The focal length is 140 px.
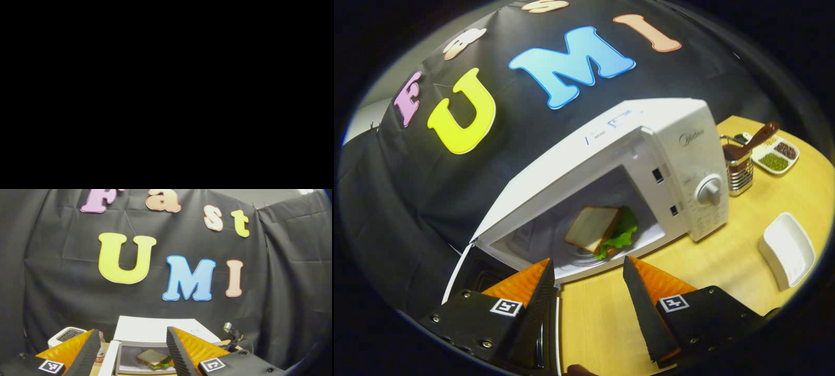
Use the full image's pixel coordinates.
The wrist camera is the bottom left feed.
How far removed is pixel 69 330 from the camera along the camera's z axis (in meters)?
0.519

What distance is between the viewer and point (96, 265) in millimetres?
726

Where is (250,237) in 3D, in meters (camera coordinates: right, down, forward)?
(0.842, -0.442, 1.117)

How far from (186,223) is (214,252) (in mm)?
310

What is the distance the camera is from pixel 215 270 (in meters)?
0.976

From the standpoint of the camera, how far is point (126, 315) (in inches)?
31.02

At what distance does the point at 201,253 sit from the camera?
3.119 feet

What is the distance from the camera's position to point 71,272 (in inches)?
26.30

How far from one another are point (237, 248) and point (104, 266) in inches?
40.75

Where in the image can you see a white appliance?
(65,335)

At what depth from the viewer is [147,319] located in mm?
699

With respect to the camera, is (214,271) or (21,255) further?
(214,271)

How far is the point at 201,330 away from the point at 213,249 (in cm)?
65.4

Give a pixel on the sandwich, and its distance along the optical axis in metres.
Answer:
(152, 358), 0.615 metres

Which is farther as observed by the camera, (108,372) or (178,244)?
(178,244)

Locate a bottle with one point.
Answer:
[100, 352]

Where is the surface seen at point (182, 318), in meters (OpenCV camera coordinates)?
(0.114, 0.270, 0.904)

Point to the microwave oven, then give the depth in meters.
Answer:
(159, 330), 0.589 meters

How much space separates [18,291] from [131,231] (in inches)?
33.76

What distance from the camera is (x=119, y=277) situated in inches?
30.25

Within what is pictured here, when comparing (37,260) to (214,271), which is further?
(214,271)
